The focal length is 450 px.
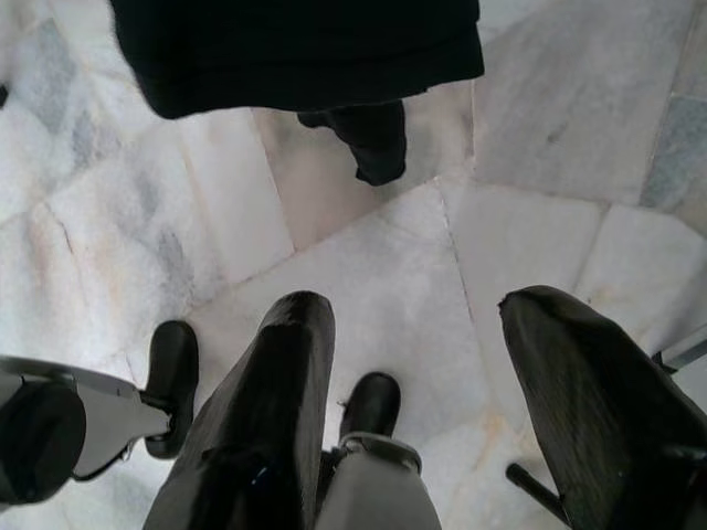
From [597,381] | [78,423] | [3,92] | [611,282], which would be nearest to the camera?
[597,381]

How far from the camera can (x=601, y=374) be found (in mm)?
65

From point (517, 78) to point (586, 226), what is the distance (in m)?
0.241

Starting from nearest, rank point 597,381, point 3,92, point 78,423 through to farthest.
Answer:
point 597,381 → point 78,423 → point 3,92

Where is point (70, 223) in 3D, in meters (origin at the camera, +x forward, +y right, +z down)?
(0.704, -0.450, -0.051)

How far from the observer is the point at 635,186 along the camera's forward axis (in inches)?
25.21

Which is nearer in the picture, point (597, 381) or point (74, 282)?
point (597, 381)

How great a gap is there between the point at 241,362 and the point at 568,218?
2.161 ft

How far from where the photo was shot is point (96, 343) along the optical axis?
0.685 meters

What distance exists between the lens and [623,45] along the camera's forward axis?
0.661m

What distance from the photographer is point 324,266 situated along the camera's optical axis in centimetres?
66.4

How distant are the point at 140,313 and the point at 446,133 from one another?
53.7cm

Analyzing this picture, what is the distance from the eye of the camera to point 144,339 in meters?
0.678

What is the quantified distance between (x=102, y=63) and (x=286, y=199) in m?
0.382

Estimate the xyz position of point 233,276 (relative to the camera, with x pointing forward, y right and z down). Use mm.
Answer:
(674, -182, 31)

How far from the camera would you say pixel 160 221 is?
69.1 cm

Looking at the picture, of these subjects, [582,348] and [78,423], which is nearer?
[582,348]

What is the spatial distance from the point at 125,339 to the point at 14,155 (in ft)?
1.165

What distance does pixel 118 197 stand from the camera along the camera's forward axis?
70.0 cm

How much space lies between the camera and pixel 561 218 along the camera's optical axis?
643mm

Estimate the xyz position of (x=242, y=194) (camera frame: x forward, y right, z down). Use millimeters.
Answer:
(683, -171, -94)

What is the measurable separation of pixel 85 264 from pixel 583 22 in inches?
33.27
